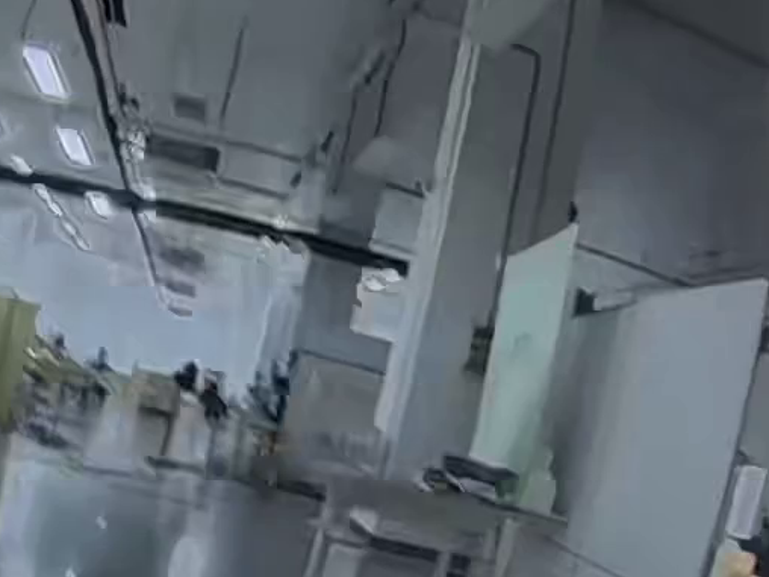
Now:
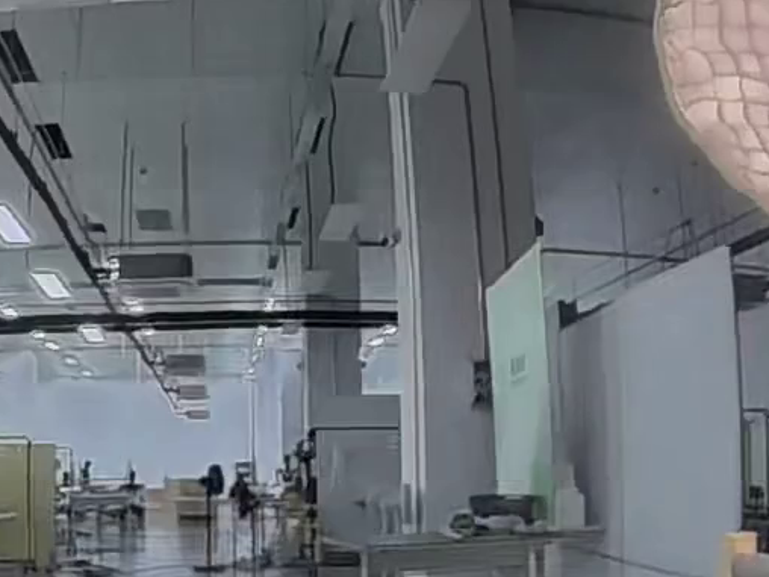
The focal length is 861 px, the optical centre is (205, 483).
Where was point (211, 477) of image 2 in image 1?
[183, 375]
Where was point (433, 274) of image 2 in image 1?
[458, 232]
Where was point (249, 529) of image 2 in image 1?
[208, 434]
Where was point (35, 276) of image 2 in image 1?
[59, 134]
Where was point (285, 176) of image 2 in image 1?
[333, 98]
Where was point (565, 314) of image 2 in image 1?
[581, 304]
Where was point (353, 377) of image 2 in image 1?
[345, 313]
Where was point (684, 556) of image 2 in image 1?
[642, 567]
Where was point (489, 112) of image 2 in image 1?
[554, 91]
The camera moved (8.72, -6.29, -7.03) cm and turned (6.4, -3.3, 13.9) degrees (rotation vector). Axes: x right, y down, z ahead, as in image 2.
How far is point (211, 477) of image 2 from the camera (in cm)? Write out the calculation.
Match in image 1: (183, 375)
Lens distortion: small
Without the rotation = (183, 375) rotated by (-6.4, 3.3, -13.9) degrees = (219, 473)
Parallax in x = 219 - 211 = 8 px, too small to triangulate
Depth by eye: about 770.1 cm
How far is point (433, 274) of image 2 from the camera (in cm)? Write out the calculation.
Match in image 1: (458, 232)
Lens distortion: too large to triangulate
Depth by eye: about 648.1 cm
